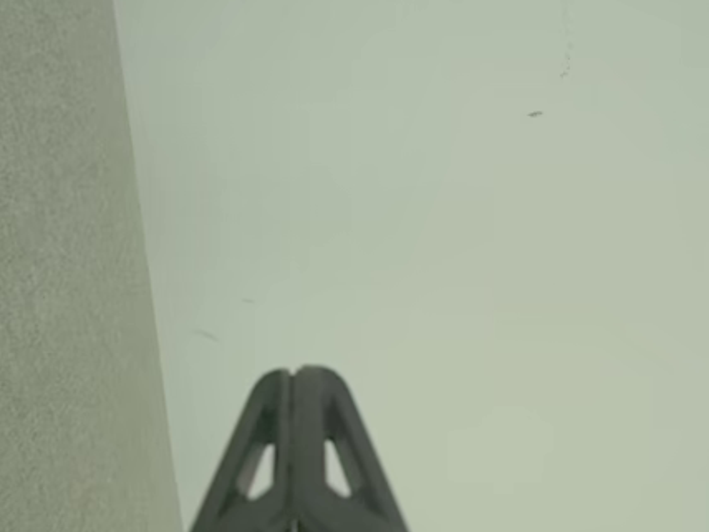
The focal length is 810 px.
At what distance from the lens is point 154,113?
572mm

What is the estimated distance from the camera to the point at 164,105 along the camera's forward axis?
57.0 centimetres

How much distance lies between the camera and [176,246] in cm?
58.7

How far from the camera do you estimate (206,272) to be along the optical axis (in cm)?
58.4

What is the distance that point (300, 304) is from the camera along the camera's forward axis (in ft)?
1.898

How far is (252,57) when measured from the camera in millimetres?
560

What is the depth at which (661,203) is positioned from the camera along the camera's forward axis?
1.783 ft

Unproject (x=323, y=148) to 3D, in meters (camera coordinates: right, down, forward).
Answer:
(-0.021, -0.078, 0.555)

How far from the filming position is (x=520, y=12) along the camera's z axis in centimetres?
52.5

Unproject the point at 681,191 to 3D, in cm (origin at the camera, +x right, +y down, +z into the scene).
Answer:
(20.8, -4.6, 54.0)

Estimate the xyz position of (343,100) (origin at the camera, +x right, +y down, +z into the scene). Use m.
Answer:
(-0.008, -0.107, 0.548)

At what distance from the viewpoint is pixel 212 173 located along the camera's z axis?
1.876 feet
